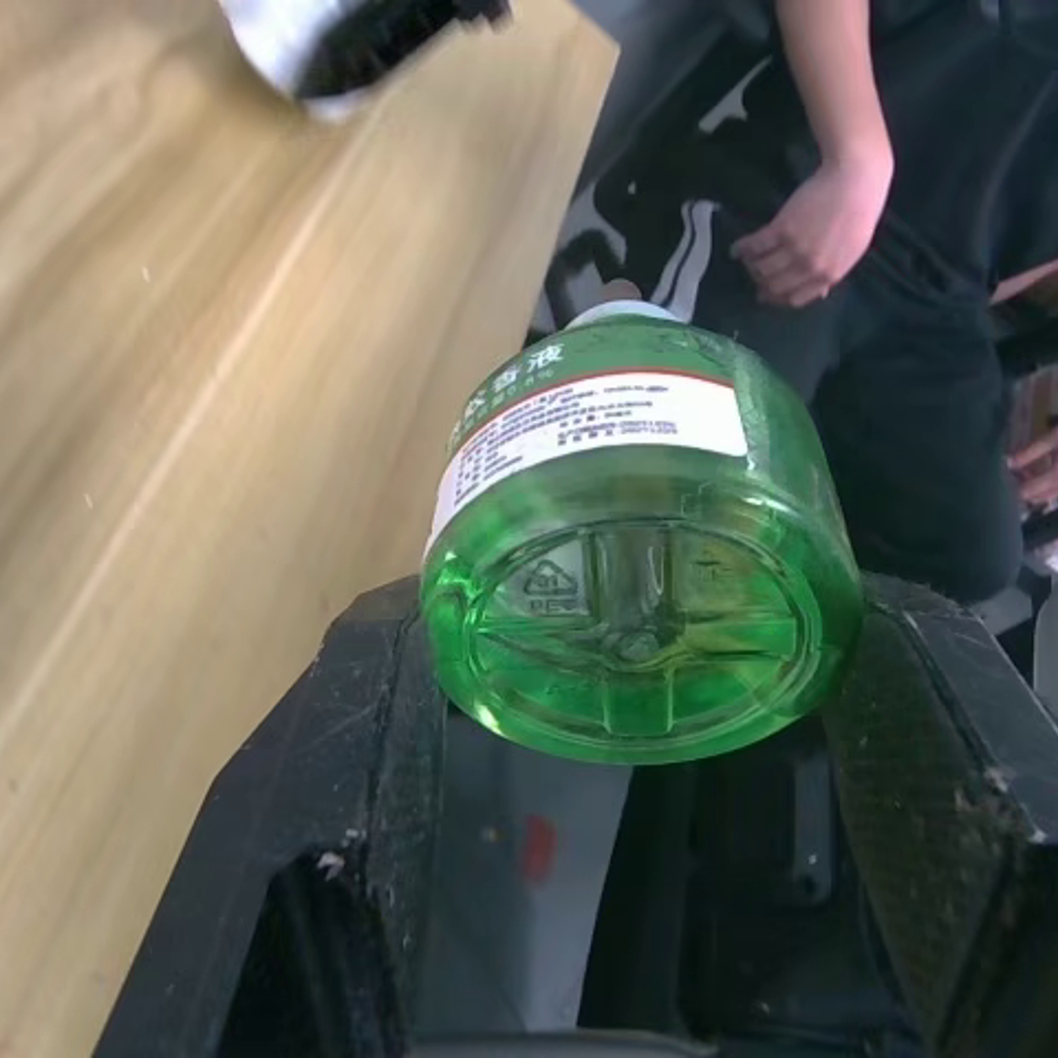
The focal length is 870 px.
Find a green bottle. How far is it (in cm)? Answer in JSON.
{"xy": [642, 585], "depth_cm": 8.5}
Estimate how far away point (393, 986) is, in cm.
6.3
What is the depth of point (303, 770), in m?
0.063
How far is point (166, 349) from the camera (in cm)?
28.7
